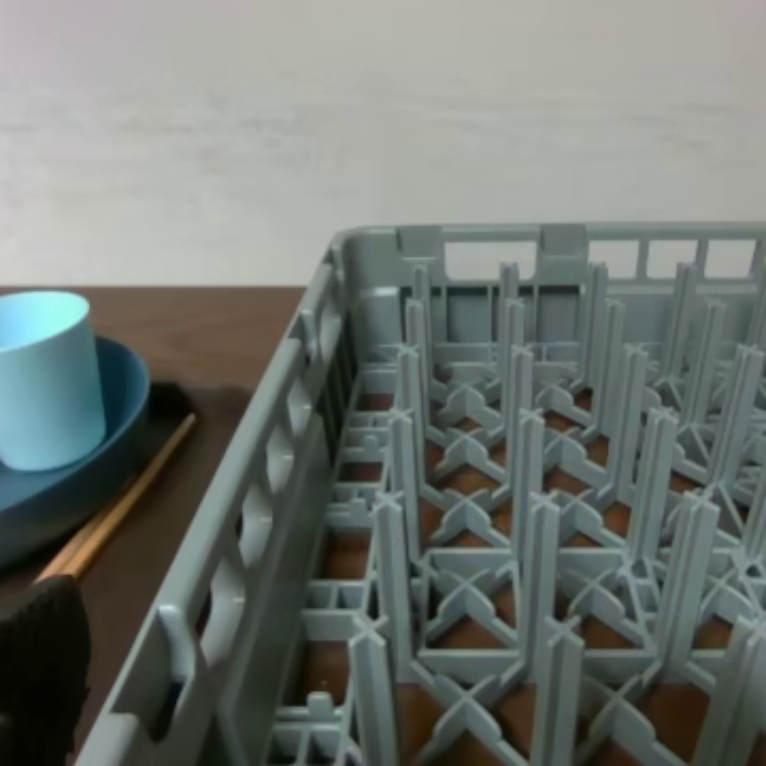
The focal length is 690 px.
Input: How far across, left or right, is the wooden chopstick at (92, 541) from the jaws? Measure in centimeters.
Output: 17.7 centimetres left
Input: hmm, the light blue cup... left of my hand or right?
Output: left
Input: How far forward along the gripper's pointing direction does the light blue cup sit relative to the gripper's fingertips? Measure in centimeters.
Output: 24.6 centimetres
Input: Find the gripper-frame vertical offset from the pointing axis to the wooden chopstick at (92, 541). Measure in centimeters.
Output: 13.9 centimetres down
